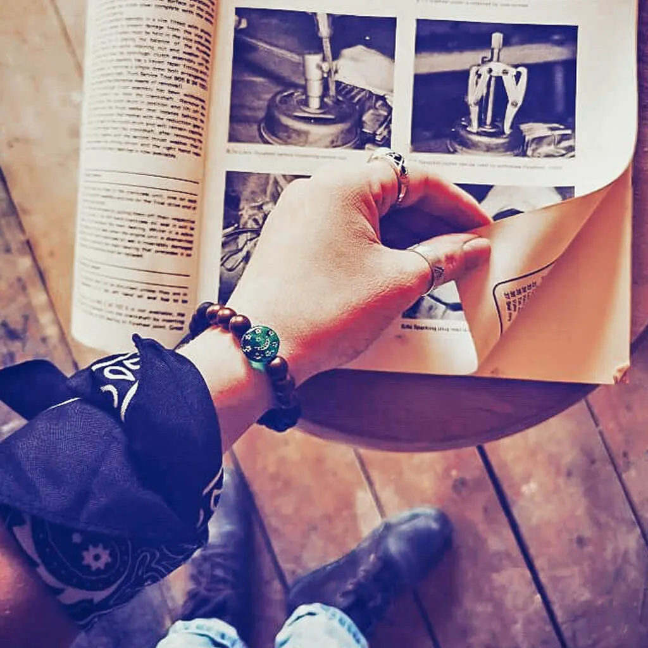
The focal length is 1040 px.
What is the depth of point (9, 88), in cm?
125.6
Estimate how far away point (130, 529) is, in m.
0.761
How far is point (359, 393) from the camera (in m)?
0.903
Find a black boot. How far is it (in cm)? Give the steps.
Pixel: (224, 562)
Opposite edges: (216, 618), (237, 474)
Size in the image = sqrt((237 - 216)^2 + (618 - 474)^2) = 146 px
True size: about 17.0 cm
Depth = focal length * true size / size in the image = 1040 * 17.0 / 146 = 121.1 cm
